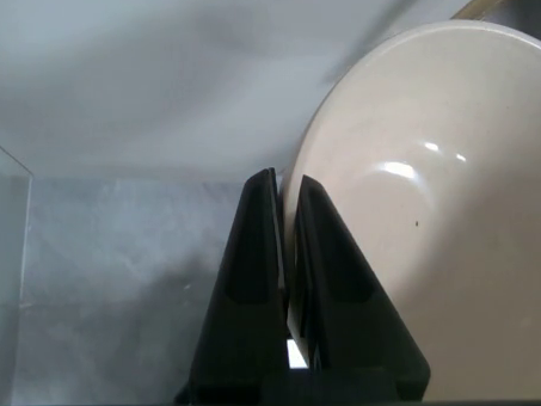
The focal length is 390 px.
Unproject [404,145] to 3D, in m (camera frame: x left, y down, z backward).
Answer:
(-0.057, -0.025, -0.169)

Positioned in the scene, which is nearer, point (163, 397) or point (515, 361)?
point (515, 361)

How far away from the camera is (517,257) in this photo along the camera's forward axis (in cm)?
17.2

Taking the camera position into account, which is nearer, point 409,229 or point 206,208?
point 409,229

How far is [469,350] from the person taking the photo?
0.164 metres

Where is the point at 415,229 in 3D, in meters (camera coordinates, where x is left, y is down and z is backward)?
(-0.065, 0.012, -0.178)

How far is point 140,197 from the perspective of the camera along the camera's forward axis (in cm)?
75.5

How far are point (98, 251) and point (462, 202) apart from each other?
27.29 inches

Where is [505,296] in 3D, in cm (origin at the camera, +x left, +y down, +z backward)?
(-10.1, 4.0, -17.0)

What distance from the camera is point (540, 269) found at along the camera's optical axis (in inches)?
6.57

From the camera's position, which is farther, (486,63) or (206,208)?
(206,208)

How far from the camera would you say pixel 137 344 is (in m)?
0.747

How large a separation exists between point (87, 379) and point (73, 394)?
0.122 ft

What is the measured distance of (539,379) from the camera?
5.92 inches

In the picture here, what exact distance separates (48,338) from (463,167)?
0.766m

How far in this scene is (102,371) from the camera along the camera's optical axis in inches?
28.58

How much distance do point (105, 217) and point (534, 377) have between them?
0.717 meters

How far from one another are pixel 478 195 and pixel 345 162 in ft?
0.215

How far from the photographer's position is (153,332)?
757 millimetres

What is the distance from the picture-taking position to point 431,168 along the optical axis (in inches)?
6.92

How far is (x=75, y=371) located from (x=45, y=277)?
0.187 m
